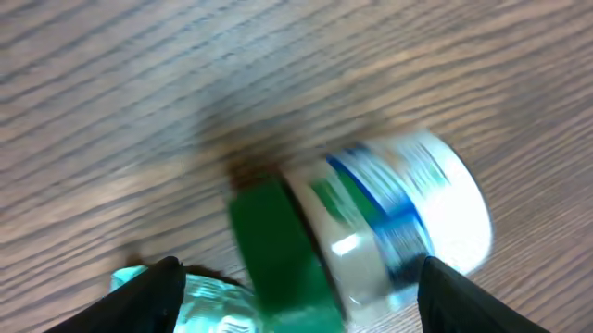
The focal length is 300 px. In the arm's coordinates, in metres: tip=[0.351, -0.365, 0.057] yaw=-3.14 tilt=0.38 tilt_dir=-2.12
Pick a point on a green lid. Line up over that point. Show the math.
Green lid: pixel (277, 259)
Spot straight below the gripper: (294, 273)
Gap right in the picture ≈ -0.005 m
Gap up in the picture ≈ 0.003 m
Picture right, in the arm's axes = (cos(yaw), sin(yaw)) = (cos(-3.14), sin(-3.14)) = (-1.000, -0.002)
Picture up, in the arm's axes = (-sin(yaw), cos(yaw)) = (0.002, -1.000)
Move = gap right * picture right + gap up * picture up = -0.005 * (-1.000, -0.002) + 0.003 * (0.002, -1.000) = (0.005, -0.003) m
Target = tip + move = (0.351, -0.365) + (0.005, -0.003) = (0.356, -0.368) m
Distance to move = sqrt(0.005^2 + (-0.003)^2) = 0.006 m
Lined up to begin with (within 0.02 m)? 0.006 < 0.02, so yes
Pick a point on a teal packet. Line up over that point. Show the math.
Teal packet: pixel (208, 301)
Spot straight below the gripper: (294, 273)
Gap right in the picture ≈ -0.031 m
Gap up in the picture ≈ -0.037 m
Picture right, in the arm's axes = (cos(yaw), sin(yaw)) = (cos(-3.14), sin(-3.14)) = (-1.000, -0.002)
Picture up, in the arm's axes = (-sin(yaw), cos(yaw)) = (0.002, -1.000)
Move = gap right * picture right + gap up * picture up = -0.031 * (-1.000, -0.002) + (-0.037) * (0.002, -1.000) = (0.031, 0.037) m
Target = tip + move = (0.351, -0.365) + (0.031, 0.037) = (0.382, -0.328) m
Distance to move = sqrt(0.031^2 + 0.037^2) = 0.048 m
Lined up to begin with (within 0.02 m)? 0.048 >= 0.02, so no
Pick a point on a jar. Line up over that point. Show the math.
Jar: pixel (389, 222)
Spot straight below the gripper: (294, 273)
Gap right in the picture ≈ 0.031 m
Gap up in the picture ≈ 0.015 m
Picture right, in the arm's axes = (cos(yaw), sin(yaw)) = (cos(-3.14), sin(-3.14)) = (-1.000, -0.002)
Picture up, in the arm's axes = (-sin(yaw), cos(yaw)) = (0.002, -1.000)
Move = gap right * picture right + gap up * picture up = 0.031 * (-1.000, -0.002) + 0.015 * (0.002, -1.000) = (-0.031, -0.015) m
Target = tip + move = (0.351, -0.365) + (-0.031, -0.015) = (0.320, -0.380) m
Distance to move = sqrt((-0.031)^2 + (-0.015)^2) = 0.034 m
Lined up to begin with (within 0.02 m)? 0.034 >= 0.02, so no
